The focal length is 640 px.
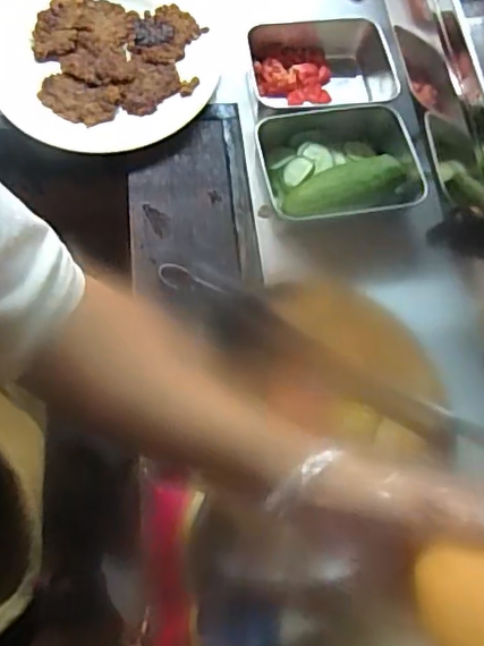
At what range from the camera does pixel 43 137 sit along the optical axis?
1.922 ft

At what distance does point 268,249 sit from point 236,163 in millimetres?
96

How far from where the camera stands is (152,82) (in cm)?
61.5

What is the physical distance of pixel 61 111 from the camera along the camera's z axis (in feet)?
1.97

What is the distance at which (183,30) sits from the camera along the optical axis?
632mm

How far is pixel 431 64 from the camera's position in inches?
27.55

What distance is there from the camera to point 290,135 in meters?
0.60

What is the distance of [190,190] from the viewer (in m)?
0.60

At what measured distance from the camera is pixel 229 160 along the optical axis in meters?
0.62

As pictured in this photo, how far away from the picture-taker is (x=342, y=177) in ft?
1.88

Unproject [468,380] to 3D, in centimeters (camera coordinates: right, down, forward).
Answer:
(17.5, 3.6, 57.9)

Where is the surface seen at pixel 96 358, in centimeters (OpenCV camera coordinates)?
(-8.4, 1.8, 37.2)

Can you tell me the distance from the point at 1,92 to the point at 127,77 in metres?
0.13

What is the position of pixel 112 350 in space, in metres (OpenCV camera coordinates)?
(-0.075, 0.014, 0.375)
